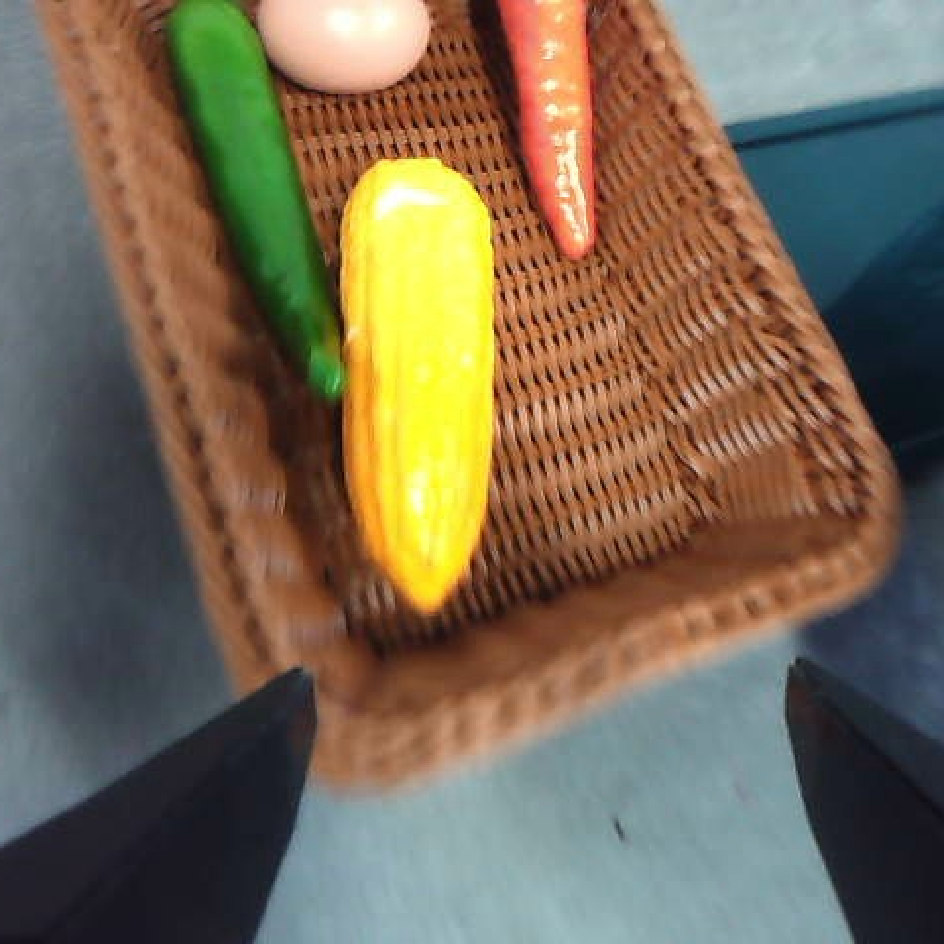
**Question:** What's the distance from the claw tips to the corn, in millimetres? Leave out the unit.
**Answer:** 152

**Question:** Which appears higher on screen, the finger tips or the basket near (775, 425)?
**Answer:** the basket near (775, 425)

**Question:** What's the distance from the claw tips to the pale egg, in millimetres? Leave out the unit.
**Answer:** 271

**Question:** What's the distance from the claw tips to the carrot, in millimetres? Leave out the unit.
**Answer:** 249

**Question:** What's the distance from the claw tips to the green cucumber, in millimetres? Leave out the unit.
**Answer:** 225

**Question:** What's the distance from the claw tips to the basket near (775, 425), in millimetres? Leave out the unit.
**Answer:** 190

